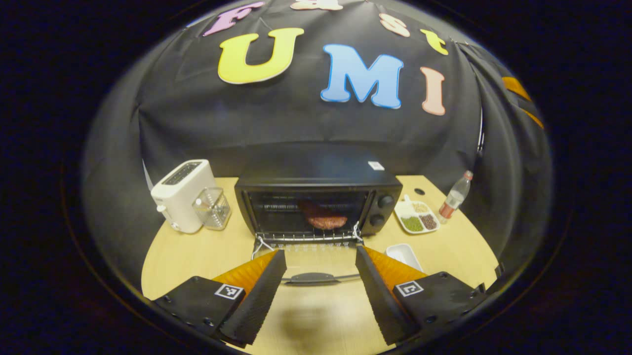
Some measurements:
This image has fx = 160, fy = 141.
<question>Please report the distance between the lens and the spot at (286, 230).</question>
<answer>14.7 inches</answer>
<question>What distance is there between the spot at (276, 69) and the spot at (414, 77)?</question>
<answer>22.3 inches</answer>
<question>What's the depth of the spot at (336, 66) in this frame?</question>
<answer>16.8 inches</answer>
